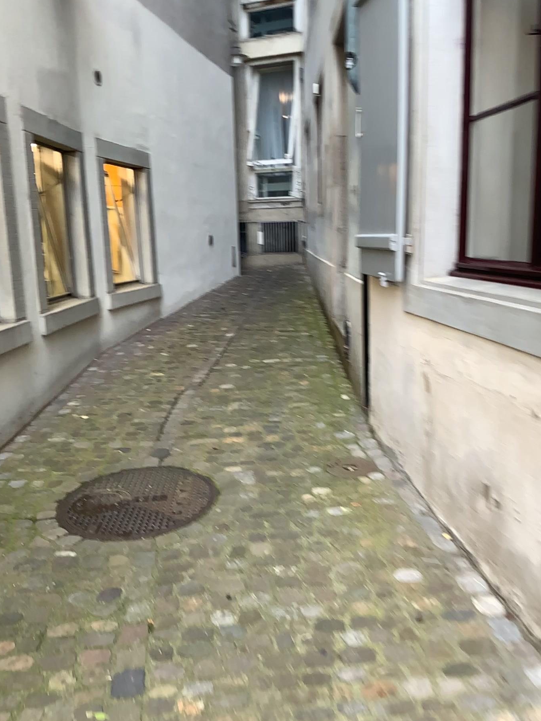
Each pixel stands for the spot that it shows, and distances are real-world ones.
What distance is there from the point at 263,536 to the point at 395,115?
6.33 feet

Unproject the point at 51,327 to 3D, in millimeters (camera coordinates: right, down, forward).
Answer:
(-1470, -222, 4285)

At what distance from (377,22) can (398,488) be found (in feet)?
7.01

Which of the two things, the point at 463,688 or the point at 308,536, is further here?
the point at 308,536

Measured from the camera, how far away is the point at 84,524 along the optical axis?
278 centimetres

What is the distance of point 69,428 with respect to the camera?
12.9ft

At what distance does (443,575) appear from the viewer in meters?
2.31

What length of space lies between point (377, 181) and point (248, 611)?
2.01m

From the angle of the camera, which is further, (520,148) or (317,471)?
(317,471)

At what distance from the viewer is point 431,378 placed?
2729 mm

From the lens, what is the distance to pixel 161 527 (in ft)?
8.99

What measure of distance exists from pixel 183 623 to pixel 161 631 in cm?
7

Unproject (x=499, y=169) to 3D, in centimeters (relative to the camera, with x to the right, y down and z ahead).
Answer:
(100, -83, 276)

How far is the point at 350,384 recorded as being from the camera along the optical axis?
445cm

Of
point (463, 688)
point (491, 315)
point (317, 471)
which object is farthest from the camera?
point (317, 471)

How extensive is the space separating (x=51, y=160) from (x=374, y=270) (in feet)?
8.58

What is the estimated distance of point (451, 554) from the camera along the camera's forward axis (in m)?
2.45

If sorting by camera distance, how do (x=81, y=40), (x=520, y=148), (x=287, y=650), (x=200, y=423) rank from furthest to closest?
1. (x=81, y=40)
2. (x=200, y=423)
3. (x=520, y=148)
4. (x=287, y=650)

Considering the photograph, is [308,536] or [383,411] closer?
[308,536]

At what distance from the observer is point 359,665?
75.0 inches

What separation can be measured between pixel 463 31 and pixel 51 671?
275cm

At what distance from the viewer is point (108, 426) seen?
3.97m

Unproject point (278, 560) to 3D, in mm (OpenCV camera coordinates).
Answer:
(31, 765, 2449)
